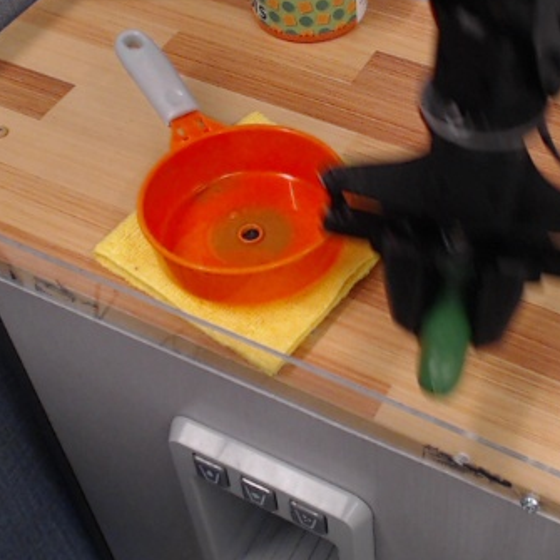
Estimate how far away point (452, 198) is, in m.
0.330
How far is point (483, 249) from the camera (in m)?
0.353
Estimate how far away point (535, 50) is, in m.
0.274
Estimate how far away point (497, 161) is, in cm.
31.3
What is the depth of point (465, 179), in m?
0.322
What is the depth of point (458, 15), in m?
0.285
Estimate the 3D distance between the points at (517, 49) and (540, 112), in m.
0.036
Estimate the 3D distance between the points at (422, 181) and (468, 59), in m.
0.068
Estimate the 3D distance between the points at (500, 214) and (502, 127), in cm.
4.1
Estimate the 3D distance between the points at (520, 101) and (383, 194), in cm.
6.8
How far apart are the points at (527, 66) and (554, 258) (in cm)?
8.8
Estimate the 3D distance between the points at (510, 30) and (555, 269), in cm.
10.4
